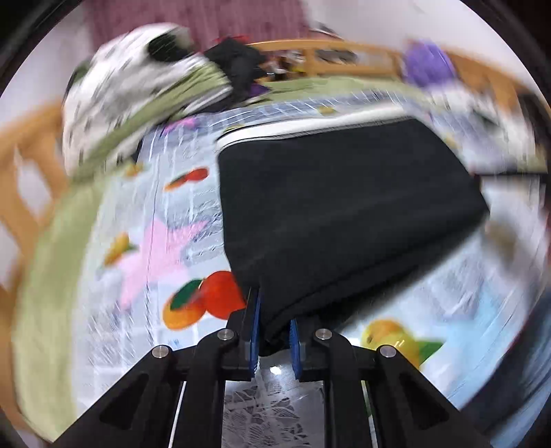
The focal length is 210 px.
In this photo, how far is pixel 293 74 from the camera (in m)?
1.413

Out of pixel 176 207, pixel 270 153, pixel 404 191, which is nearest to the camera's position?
pixel 404 191

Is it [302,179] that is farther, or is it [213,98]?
[213,98]

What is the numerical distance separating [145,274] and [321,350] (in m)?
0.211

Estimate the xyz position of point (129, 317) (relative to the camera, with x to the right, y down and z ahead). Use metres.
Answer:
(-0.147, 0.080, 0.171)

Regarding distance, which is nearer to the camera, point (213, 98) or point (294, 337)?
point (294, 337)

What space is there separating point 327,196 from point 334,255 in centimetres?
6.4

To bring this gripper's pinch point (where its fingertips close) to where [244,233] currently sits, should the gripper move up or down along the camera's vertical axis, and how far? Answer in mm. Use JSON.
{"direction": "up", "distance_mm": 40}

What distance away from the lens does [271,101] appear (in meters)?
0.625

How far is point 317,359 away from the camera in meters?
0.069

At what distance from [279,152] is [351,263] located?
0.157 metres

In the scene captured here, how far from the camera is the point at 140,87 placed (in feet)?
1.352

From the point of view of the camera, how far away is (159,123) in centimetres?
49.2

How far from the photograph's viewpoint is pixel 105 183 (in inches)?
16.95

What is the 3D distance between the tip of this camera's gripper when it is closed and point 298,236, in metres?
0.050

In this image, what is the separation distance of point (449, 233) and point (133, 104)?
2.523 ft

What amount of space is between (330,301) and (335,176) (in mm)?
128

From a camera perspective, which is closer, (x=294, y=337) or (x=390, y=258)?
(x=294, y=337)

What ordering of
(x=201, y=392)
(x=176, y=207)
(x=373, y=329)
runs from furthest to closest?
(x=176, y=207) → (x=373, y=329) → (x=201, y=392)

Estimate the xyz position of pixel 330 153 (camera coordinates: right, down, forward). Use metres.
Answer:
(0.068, -0.100, 0.226)

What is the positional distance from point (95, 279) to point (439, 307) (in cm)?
40.0

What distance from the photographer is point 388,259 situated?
0.148 m

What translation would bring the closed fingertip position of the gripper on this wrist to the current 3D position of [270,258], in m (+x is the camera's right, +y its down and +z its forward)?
(-0.001, -0.021, 0.023)

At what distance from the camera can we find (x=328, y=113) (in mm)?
449

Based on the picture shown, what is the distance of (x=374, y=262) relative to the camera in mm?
145

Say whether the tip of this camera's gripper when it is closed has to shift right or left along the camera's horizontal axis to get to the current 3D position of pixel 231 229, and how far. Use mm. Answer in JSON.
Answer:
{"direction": "left", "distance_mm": 37}

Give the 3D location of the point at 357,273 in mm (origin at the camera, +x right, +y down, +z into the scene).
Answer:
(61, 24, 142)
